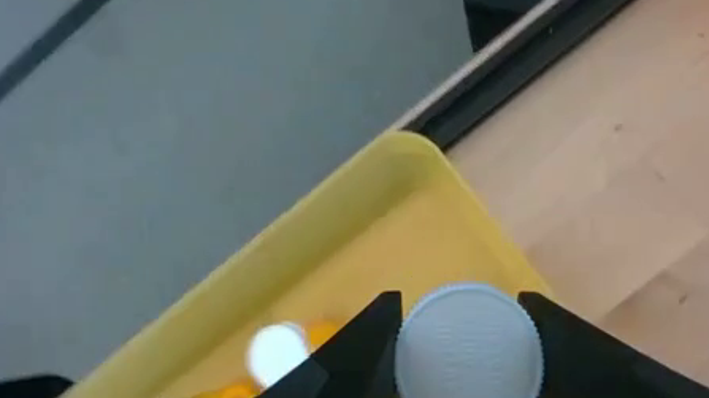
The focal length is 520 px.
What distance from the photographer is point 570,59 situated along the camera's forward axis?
0.826 feet

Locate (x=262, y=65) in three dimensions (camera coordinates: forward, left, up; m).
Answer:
(1.267, 0.212, 0.313)

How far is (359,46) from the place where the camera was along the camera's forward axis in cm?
119.9

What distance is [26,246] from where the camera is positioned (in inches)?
55.65

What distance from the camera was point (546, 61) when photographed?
0.244 meters

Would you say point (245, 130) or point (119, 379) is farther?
point (245, 130)

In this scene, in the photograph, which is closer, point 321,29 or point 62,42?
point 321,29

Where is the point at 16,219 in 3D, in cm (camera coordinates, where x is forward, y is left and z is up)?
(143.4, 86.9, -5.7)

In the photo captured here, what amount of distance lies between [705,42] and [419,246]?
0.171m

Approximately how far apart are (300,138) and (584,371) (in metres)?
1.165

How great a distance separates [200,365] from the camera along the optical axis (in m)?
0.285

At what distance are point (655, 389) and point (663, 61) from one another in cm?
23.0

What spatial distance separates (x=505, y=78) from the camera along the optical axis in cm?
24.3

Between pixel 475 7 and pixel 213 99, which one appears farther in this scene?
pixel 213 99

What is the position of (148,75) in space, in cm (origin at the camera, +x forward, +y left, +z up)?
(136.3, 50.7, 30.6)

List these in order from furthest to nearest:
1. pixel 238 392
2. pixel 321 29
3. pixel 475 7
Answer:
pixel 321 29
pixel 475 7
pixel 238 392

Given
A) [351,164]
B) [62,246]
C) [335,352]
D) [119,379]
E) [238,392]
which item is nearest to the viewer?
[335,352]

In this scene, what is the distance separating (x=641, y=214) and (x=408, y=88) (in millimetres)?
954

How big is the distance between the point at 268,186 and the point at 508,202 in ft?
3.306

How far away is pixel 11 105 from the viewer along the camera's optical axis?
148.6cm

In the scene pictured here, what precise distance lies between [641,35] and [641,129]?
47 mm

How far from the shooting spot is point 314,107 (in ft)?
3.977

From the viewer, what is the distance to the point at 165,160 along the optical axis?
1314 millimetres
